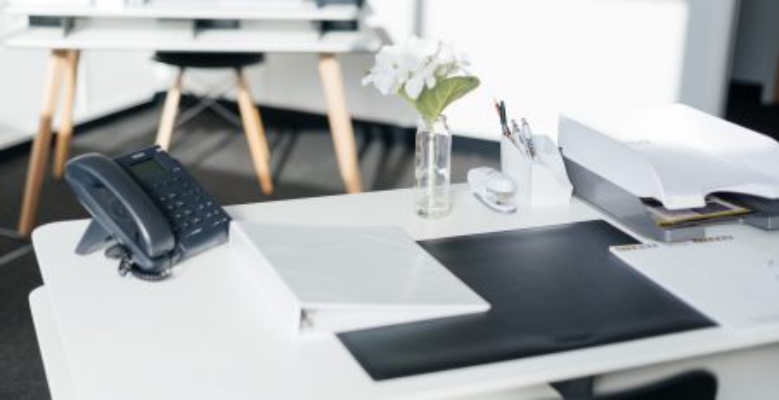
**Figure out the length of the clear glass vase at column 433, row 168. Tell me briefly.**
Maybe 17 cm.

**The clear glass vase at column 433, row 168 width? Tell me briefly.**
About 6 cm across.

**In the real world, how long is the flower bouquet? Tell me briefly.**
Around 29 cm long.

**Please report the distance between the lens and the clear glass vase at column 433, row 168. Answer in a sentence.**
That's 272 cm.

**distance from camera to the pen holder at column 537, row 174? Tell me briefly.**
Depth: 275 cm.

